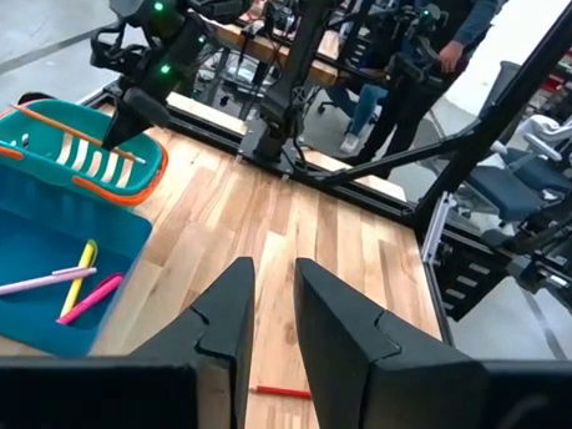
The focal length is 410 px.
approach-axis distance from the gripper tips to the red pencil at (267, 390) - 27.4 centimetres
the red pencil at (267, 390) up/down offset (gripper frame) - 30.8 centimetres down
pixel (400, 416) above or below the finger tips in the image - below
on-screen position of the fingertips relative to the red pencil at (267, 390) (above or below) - above
